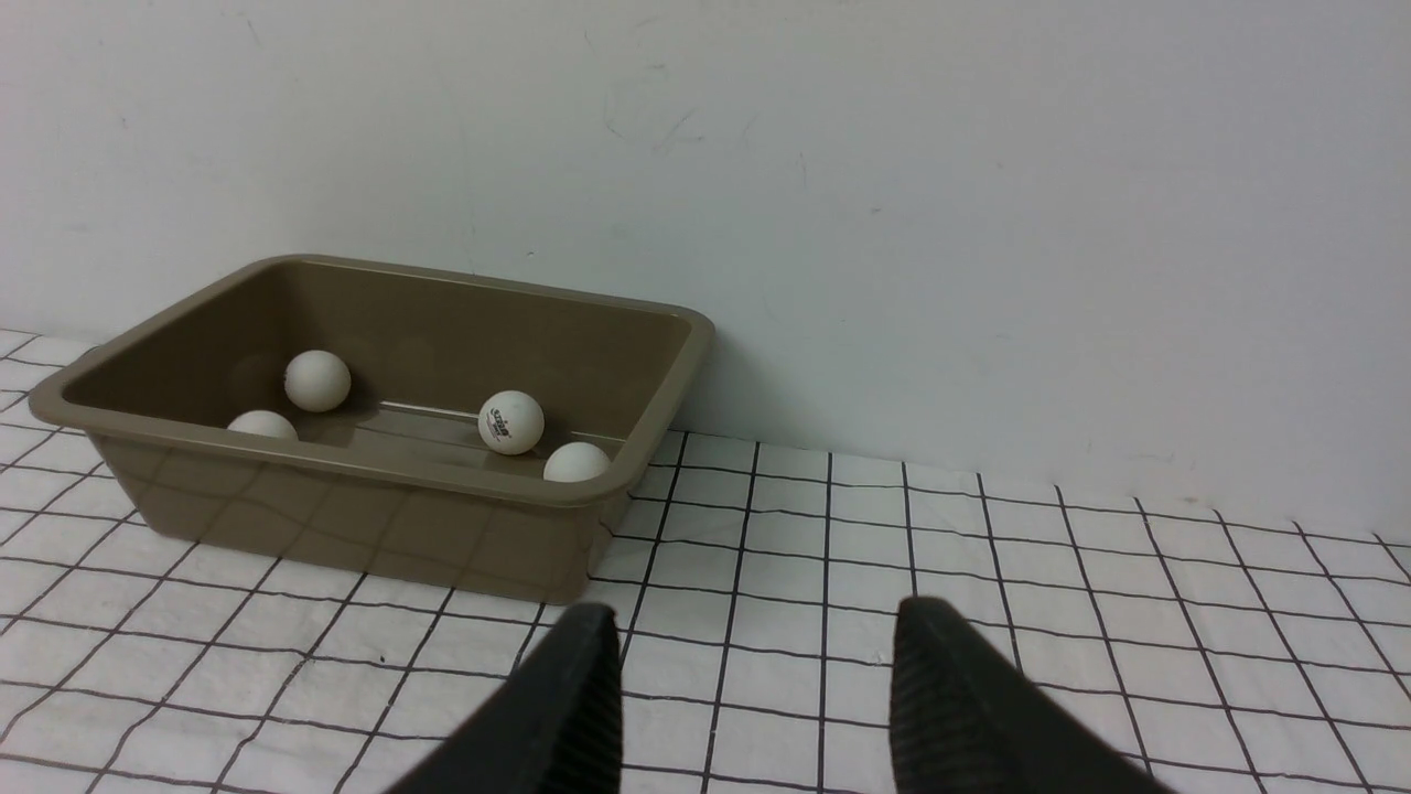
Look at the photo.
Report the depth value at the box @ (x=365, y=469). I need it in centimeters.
approx. 45.9 centimeters
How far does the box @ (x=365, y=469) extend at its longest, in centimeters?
approx. 30.9 centimeters
